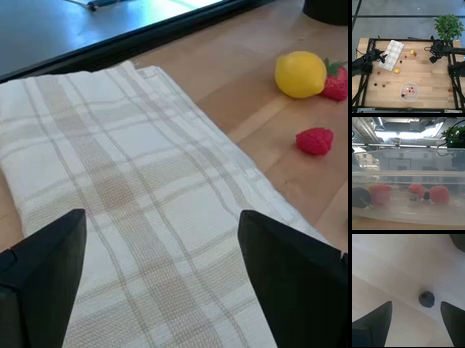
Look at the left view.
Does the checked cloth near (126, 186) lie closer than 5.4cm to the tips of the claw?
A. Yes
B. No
B
